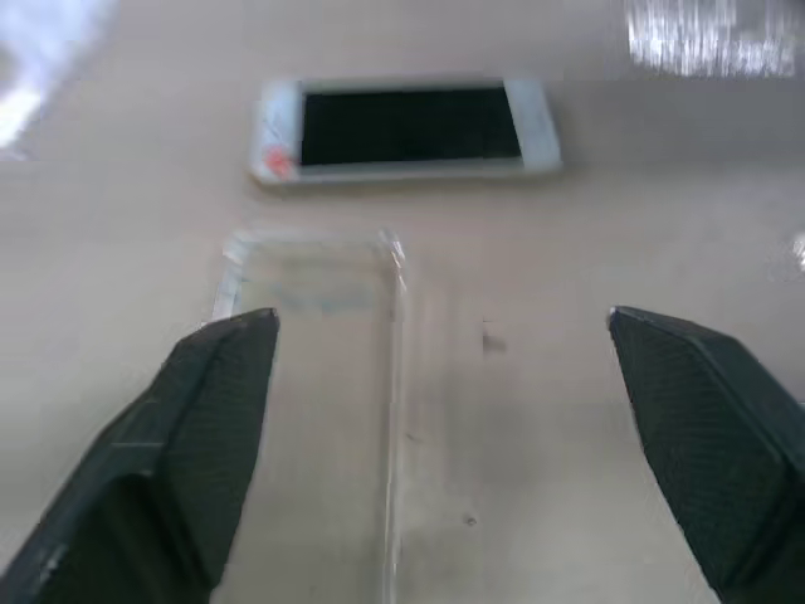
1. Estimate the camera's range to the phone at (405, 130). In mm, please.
199 millimeters.
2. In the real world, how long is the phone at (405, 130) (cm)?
12.1 centimeters.
